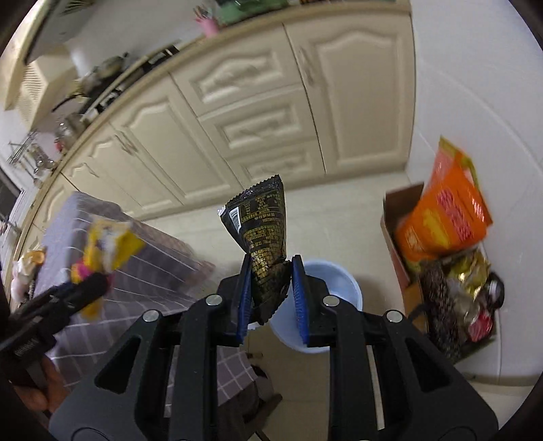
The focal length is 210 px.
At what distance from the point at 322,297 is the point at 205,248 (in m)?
1.03

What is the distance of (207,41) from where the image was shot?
46.5 centimetres

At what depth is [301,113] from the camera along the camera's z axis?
692 mm

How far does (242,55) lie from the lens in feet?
1.69

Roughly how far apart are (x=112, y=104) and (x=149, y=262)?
746mm

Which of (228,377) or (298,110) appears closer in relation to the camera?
(228,377)

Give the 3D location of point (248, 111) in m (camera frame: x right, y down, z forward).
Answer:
(-0.087, -0.350, 0.690)

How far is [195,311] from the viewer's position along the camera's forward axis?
7.4cm

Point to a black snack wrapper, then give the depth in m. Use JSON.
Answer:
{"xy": [263, 231], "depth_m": 0.124}

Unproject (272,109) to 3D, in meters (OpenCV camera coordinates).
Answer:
(-0.004, -0.352, 0.683)

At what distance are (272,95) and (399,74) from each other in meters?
0.46

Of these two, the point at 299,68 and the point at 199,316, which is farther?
the point at 299,68

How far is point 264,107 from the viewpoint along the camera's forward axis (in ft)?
2.22

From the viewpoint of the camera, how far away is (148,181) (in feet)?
3.29

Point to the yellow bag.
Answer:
(109,244)

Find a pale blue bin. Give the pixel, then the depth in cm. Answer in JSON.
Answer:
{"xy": [334, 283], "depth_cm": 59.8}

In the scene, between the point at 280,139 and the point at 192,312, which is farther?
the point at 280,139

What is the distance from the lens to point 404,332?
0.06m

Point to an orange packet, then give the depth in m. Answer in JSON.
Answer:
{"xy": [445, 217], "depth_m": 0.445}

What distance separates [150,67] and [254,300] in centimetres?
116.1

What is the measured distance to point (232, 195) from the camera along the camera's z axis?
108.8 cm

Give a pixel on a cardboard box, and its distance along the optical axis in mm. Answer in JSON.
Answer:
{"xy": [398, 215], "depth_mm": 730}
